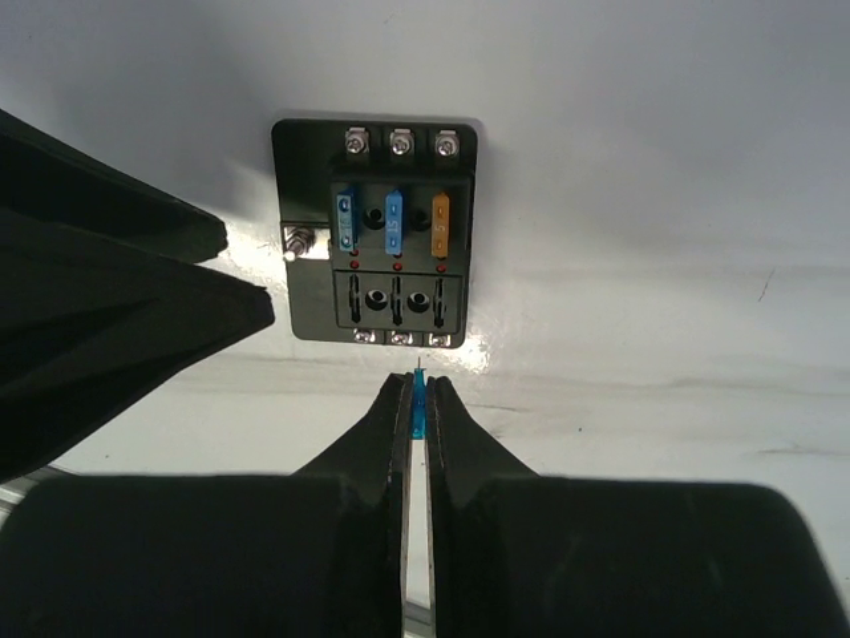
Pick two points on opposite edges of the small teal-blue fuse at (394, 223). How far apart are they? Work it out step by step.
Actual span ≈ 2.0 cm
Opposite edges: (394, 192), (394, 254)
Span in pixels = 254 − 192 = 62 px
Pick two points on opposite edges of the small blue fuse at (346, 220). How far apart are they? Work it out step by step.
Actual span ≈ 1.9 cm
Opposite edges: (344, 191), (348, 250)
Span in pixels = √((348 − 344)² + (250 − 191)²) = 59 px
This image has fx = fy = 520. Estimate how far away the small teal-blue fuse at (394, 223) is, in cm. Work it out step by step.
Distance from the camera = focal length × actual span ÷ span in pixels = 520 × 2.0 ÷ 62 = 16.8 cm
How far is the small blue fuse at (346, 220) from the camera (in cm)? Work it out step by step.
Distance from the camera = focal length × actual span ÷ span in pixels = 520 × 1.9 ÷ 59 = 16.7 cm
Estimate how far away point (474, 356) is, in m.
0.22
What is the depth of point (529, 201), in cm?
18.9
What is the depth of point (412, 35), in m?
0.17
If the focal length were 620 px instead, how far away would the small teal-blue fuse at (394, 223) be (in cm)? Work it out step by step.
Distance from the camera = focal length × actual span ÷ span in pixels = 620 × 2.0 ÷ 62 = 20.0 cm
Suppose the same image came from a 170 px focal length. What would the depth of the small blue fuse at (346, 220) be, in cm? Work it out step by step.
Distance from the camera = focal length × actual span ÷ span in pixels = 170 × 1.9 ÷ 59 = 5.5 cm
